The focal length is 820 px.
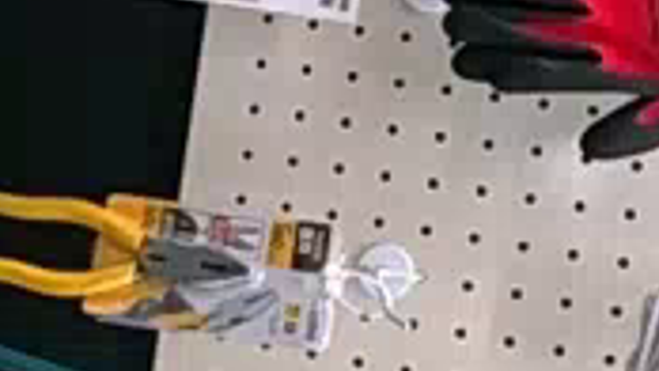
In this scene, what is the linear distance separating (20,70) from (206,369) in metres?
0.25

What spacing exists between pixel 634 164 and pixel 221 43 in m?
0.26

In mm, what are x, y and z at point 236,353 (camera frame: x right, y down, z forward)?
(-60, 105, 530)

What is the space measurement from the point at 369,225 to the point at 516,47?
16.6cm

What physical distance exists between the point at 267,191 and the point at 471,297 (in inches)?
5.49

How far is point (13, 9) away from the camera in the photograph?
1.873 ft

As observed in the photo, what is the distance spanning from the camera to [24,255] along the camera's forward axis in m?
0.58

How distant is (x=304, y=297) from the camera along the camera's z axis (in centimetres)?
45.6

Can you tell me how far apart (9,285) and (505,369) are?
0.34 metres

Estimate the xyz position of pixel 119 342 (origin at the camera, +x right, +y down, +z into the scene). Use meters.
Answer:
(-0.149, 0.110, 0.578)

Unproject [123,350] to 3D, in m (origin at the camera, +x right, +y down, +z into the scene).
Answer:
(-0.146, 0.115, 0.579)

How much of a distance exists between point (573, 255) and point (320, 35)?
0.20 m

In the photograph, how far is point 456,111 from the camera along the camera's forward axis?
515mm

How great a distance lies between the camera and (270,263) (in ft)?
1.50

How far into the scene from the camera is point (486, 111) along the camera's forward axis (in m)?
0.52

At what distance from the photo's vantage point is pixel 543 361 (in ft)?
1.72

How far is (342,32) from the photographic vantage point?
0.52m

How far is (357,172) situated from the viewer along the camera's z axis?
1.705 feet
